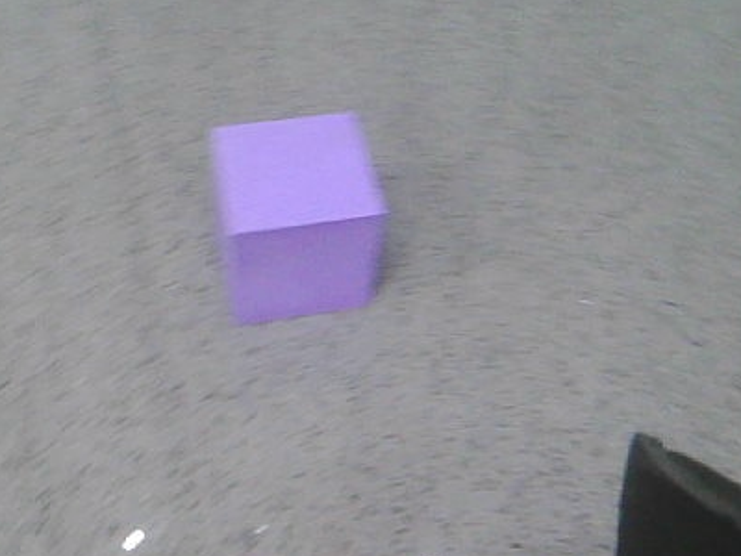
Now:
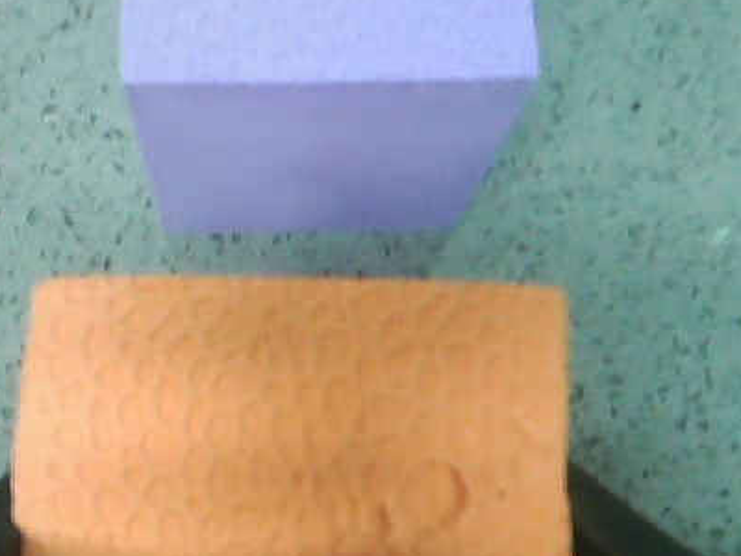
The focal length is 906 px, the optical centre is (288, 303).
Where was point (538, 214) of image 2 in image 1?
[403, 296]
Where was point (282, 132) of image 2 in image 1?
[289, 253]
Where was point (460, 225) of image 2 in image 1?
[369, 305]
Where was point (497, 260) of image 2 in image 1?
[389, 317]
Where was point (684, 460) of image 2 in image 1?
[489, 382]
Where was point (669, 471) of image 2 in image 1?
[484, 388]
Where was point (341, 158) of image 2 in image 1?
[313, 264]
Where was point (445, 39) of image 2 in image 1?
[344, 207]
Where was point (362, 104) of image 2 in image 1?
[318, 235]
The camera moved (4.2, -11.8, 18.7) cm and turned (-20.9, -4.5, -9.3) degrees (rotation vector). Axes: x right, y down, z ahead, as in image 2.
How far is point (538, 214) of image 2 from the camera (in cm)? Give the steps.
Same point in image 1: (403, 296)
Lens distortion: small
With the camera's turn undone = (403, 296) rotated by (20.9, 4.5, 9.3) degrees = (515, -25)
Parallax in y = -25 - 214 = -239 px
Pixels from centre = -25 - 303 = -328 px
Depth = (focal length * move down - pixels from centre * move ahead) / parallax = (906 * (-11.8) - (-328) * 18.7) / (-239) = (-10690.8 - (-6133.6)) / (-239) = -4557.2 / (-239) = 19.1 cm
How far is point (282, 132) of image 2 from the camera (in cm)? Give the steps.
Same point in image 1: (289, 253)
Lens distortion: small
With the camera's turn undone = (289, 253) rotated by (20.9, 4.5, 9.3) degrees = (402, -94)
Parallax in y = -94 - 132 = -226 px
Pixels from centre = -94 - 303 = -397 px
Depth = (focal length * move down - pixels from centre * move ahead) / parallax = (906 * (-11.8) - (-397) * 18.7) / (-226) = (-10690.8 - (-7423.9)) / (-226) = -3266.9 / (-226) = 14.5 cm
